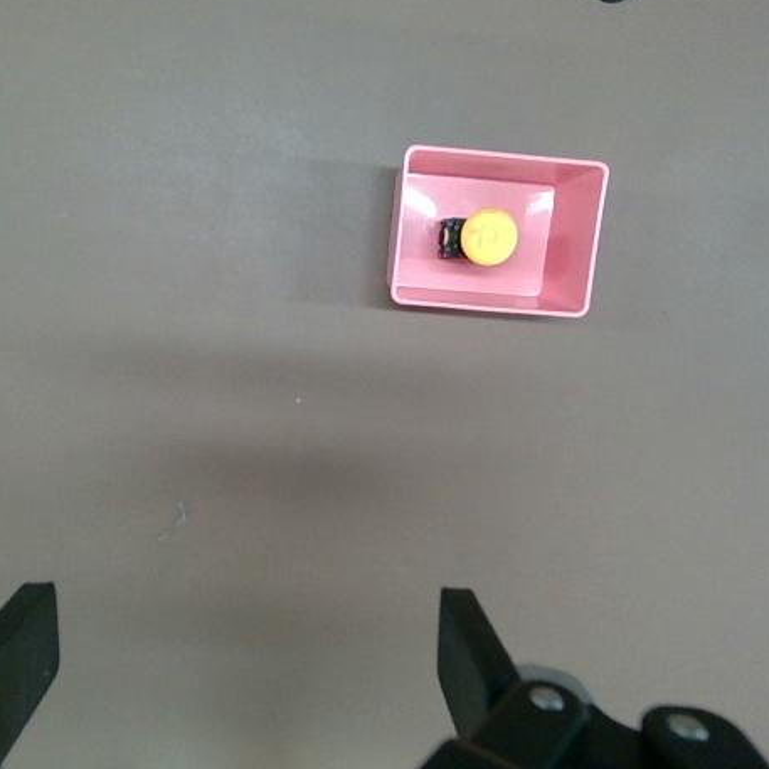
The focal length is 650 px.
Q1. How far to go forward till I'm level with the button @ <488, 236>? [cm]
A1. 29.4cm

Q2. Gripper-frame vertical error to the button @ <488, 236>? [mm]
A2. Up 116mm

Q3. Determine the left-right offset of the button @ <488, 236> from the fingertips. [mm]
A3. Right 144mm

